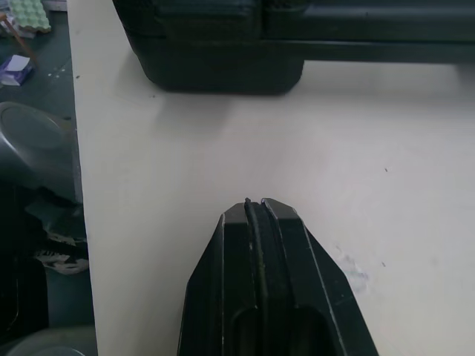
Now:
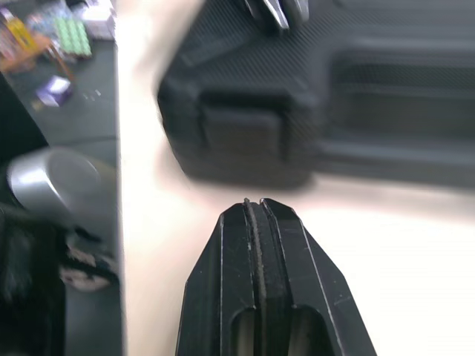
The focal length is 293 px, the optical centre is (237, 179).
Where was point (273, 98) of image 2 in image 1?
moved
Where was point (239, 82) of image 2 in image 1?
out of view
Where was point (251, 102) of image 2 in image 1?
out of view
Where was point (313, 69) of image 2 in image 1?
out of view
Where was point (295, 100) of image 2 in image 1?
out of view
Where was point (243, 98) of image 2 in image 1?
out of view
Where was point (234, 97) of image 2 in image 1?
out of view
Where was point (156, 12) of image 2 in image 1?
out of view
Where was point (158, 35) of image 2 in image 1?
out of view
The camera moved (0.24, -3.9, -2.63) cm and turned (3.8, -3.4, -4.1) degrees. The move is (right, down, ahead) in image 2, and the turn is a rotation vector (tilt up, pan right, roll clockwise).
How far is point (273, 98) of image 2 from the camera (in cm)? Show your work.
In image 1: it moved, so can't triangulate
Estimated depth ~ 10.5 cm
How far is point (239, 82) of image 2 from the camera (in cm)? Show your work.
In image 1: out of view, so can't triangulate
Estimated depth ~ 10.9 cm
